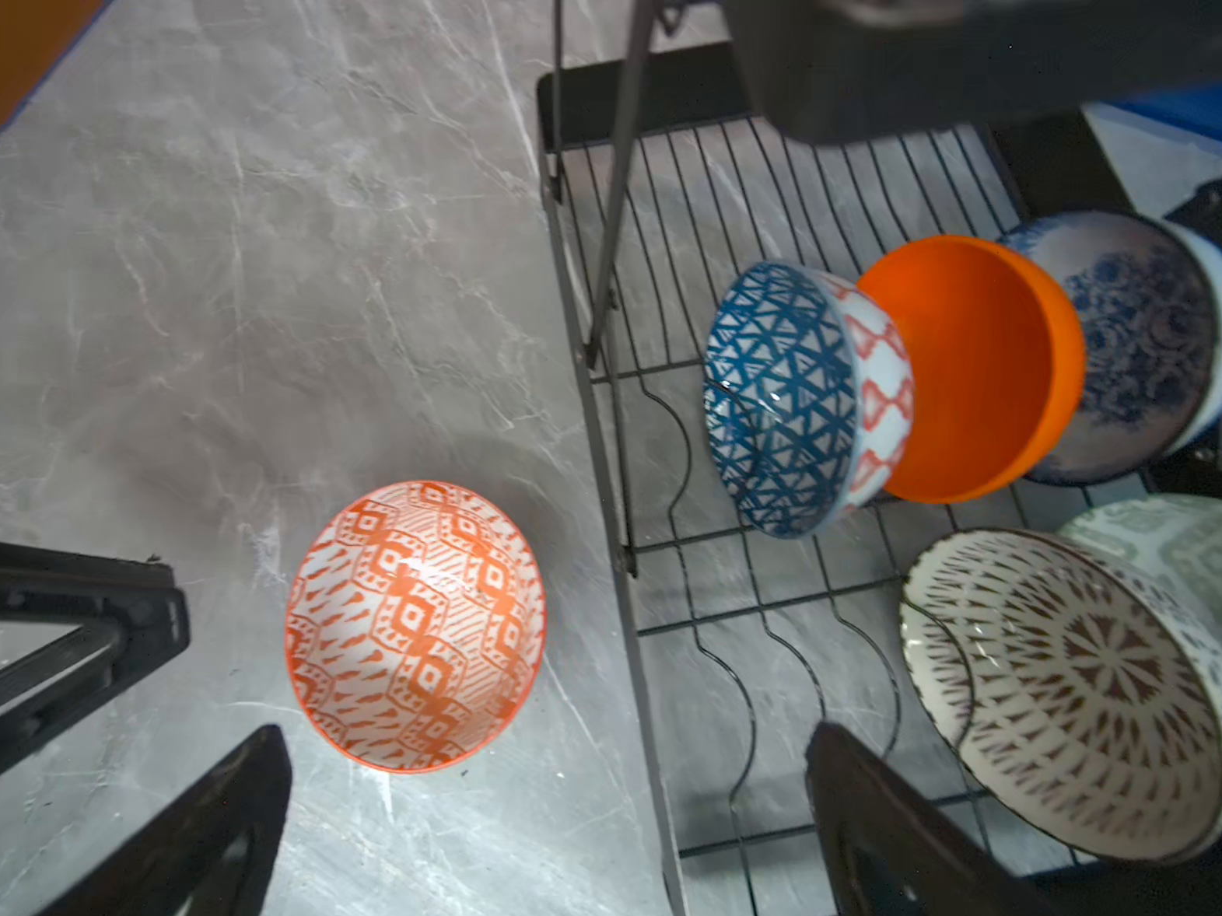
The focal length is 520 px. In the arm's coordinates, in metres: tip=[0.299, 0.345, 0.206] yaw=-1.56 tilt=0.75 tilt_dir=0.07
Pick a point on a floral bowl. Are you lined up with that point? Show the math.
Floral bowl: at (1145, 340)
Going straight down, the gripper lands at: (563, 661)
Error right in the picture: about 0.276 m
Error up in the picture: about 0.135 m
Picture right, in the arm's axes = (cos(yaw), sin(yaw)) = (cos(-1.56), sin(-1.56)) = (0.011, -1.000)
Picture up, in the arm's axes = (-sin(yaw), cos(yaw)) = (1.000, 0.011)
Move = error right * picture right + error up * picture up = 0.276 * (0.011, -1.000) + 0.135 * (1.000, 0.011) = (0.138, -0.275) m
New position = tip + move = (0.299, 0.345) + (0.138, -0.275) = (0.437, 0.070) m
Distance to move = sqrt(0.138^2 + (-0.275)^2) = 0.308 m
Lined up (within 0.02 m)? 0.308 >= 0.02, so no
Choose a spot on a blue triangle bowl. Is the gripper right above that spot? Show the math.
Blue triangle bowl: at (779, 397)
Going straight down, the gripper lands at: (563, 661)
Error right in the picture: about 0.120 m
Error up in the picture: about 0.128 m
Picture right, in the arm's axes = (cos(yaw), sin(yaw)) = (cos(-1.56), sin(-1.56)) = (0.011, -1.000)
Picture up, in the arm's axes = (-sin(yaw), cos(yaw)) = (1.000, 0.011)
Move = error right * picture right + error up * picture up = 0.120 * (0.011, -1.000) + 0.128 * (1.000, 0.011) = (0.129, -0.119) m
New position = tip + move = (0.299, 0.345) + (0.129, -0.119) = (0.428, 0.226) m
Distance to move = sqrt(0.129^2 + (-0.119)^2) = 0.176 m
Lined up (within 0.02 m)? 0.176 >= 0.02, so no
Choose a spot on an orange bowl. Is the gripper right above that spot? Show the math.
Orange bowl: at (974, 364)
Going straight down, the gripper lands at: (563, 661)
Error right in the picture: about 0.188 m
Error up in the picture: about 0.122 m
Picture right, in the arm's axes = (cos(yaw), sin(yaw)) = (cos(-1.56), sin(-1.56)) = (0.011, -1.000)
Picture up, in the arm's axes = (-sin(yaw), cos(yaw)) = (1.000, 0.011)
Move = error right * picture right + error up * picture up = 0.188 * (0.011, -1.000) + 0.122 * (1.000, 0.011) = (0.124, -0.187) m
New position = tip + move = (0.299, 0.345) + (0.124, -0.187) = (0.423, 0.158) m
Distance to move = sqrt(0.124^2 + (-0.187)^2) = 0.224 m
Lined up (within 0.02 m)? 0.224 >= 0.02, so no
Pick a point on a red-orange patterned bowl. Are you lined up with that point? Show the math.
Red-orange patterned bowl: at (416, 625)
Going straight down, the gripper lands at: (563, 661)
Error right in the picture: about -0.078 m
Error up in the picture: about 0.018 m
Picture right, in the arm's axes = (cos(yaw), sin(yaw)) = (cos(-1.56), sin(-1.56)) = (0.011, -1.000)
Picture up, in the arm's axes = (-sin(yaw), cos(yaw)) = (1.000, 0.011)
Move = error right * picture right + error up * picture up = -0.078 * (0.011, -1.000) + 0.018 * (1.000, 0.011) = (0.017, 0.078) m
New position = tip + move = (0.299, 0.345) + (0.017, 0.078) = (0.316, 0.423) m
Distance to move = sqrt(0.017^2 + 0.078^2) = 0.080 m
Lined up (within 0.02 m)? 0.080 >= 0.02, so no
